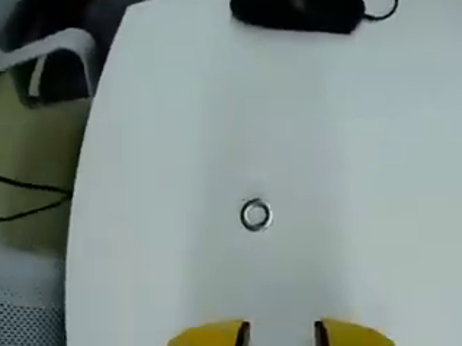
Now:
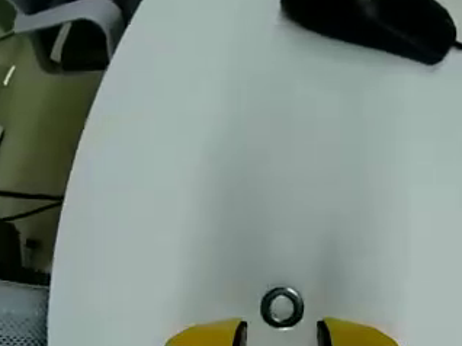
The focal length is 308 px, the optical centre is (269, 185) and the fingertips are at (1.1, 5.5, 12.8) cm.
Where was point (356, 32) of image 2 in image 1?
[292, 21]
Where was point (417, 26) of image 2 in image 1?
[332, 8]
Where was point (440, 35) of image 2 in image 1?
[352, 11]
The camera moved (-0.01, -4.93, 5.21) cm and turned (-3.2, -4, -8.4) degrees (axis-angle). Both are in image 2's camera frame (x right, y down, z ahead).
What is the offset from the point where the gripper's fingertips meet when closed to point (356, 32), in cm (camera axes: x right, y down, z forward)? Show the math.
Same point in image 1: (292, 21)
Lens distortion: too large to triangulate
Depth ≈ 16.0 cm
Right of the camera ≈ 5.2 cm
Down from the camera ≈ -9.0 cm
Offset = (right, down, depth) - fingertips = (5.2, -9.0, 16.0) - (1.1, 5.5, 12.8) = (4.1, -14.5, 3.2) cm
Would closing now pinch that exact spot? no
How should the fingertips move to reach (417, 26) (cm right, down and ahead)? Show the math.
Same point in image 1: (332, 8)
Lens distortion: too large to triangulate
Depth ≈ 14.7 cm
Right of the camera ≈ 8.7 cm
Down from the camera ≈ -9.3 cm
Offset = (right, down, depth) - fingertips = (8.7, -9.3, 14.7) - (1.1, 5.5, 12.8) = (7.6, -14.8, 1.9) cm
Would closing now pinch that exact spot? no
